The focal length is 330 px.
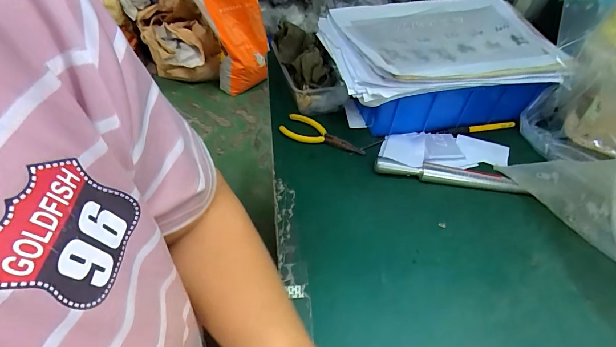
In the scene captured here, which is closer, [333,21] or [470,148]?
[470,148]

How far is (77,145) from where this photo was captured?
0.148 metres

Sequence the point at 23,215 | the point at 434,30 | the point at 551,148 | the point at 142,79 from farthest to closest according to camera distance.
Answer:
the point at 434,30, the point at 551,148, the point at 142,79, the point at 23,215

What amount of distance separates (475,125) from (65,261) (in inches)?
20.62

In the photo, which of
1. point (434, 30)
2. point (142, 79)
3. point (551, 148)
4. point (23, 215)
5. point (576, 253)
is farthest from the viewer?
point (434, 30)

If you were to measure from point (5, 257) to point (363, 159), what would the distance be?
0.388 meters

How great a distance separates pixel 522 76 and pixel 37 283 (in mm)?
526

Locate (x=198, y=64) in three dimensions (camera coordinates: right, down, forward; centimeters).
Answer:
(-65.2, -64.9, 195.8)

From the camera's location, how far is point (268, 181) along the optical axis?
1.517 metres

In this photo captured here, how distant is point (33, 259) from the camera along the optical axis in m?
0.131

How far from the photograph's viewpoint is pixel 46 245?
0.135 m

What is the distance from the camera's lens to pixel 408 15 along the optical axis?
51.9 cm

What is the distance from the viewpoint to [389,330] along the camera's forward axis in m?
0.305

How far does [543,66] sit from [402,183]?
0.243 m

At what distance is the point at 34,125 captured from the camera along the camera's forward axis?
0.441 feet

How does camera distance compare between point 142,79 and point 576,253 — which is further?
point 576,253

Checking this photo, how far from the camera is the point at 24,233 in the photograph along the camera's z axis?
0.425ft

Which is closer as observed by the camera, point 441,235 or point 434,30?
point 441,235

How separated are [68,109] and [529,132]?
55.2 cm

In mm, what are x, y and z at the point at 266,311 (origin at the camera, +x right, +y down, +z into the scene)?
(-30, 101, 238)

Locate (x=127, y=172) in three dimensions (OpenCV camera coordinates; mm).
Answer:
(-96, -1, 175)

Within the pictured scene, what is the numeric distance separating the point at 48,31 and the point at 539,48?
55.2 cm

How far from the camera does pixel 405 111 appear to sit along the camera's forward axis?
457mm
